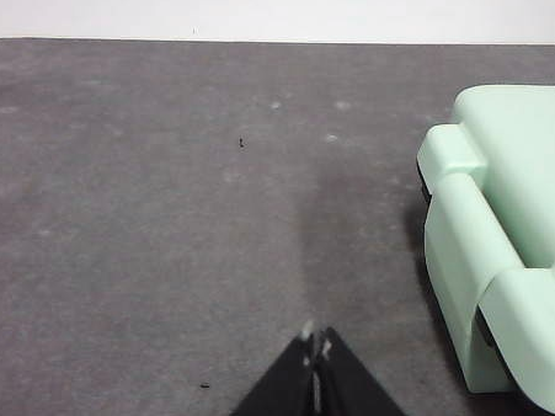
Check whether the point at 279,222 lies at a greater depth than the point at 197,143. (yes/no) no
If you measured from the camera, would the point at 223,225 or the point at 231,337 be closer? the point at 231,337
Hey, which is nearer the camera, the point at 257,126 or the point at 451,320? the point at 451,320
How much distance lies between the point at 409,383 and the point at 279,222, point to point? 14.3 cm
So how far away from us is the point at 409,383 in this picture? 25.1 cm
